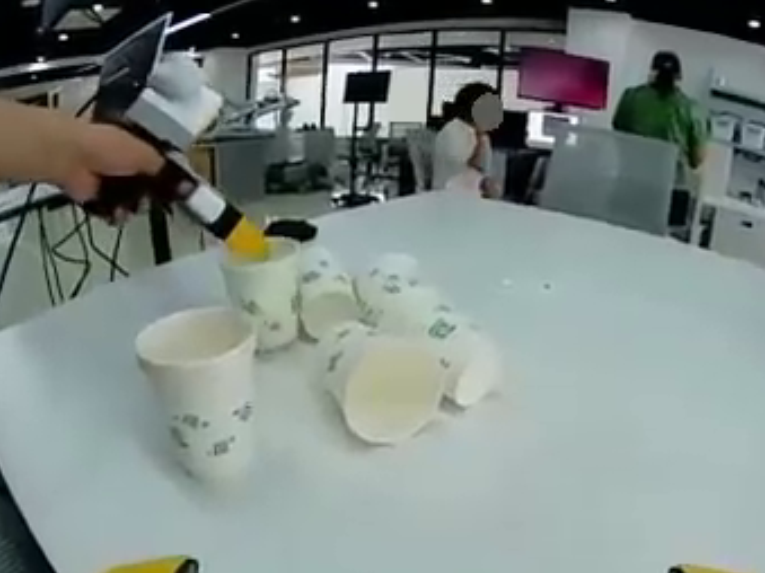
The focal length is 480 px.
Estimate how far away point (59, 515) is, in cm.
21.5
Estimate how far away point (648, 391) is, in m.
0.399
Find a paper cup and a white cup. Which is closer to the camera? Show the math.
Paper cup: at (384, 380), depth: about 30.5 cm
White cup: at (197, 364), depth: about 22.8 cm
Comparison: 22.8 < 30.5
Answer: white cup
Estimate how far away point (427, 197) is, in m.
1.226
